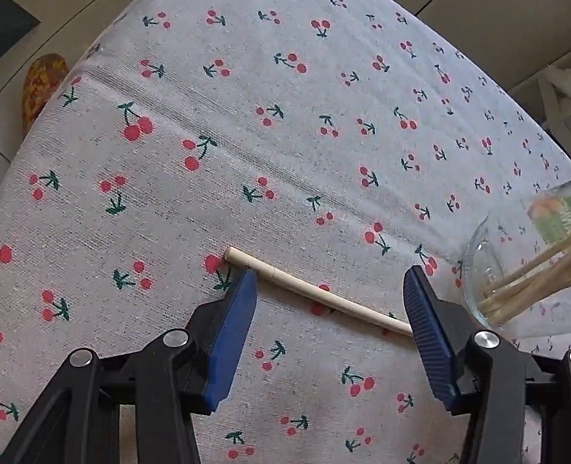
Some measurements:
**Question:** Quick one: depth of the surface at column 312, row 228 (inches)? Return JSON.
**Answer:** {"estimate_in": 5.9}

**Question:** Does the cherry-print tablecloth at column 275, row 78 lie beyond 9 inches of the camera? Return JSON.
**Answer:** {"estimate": false}

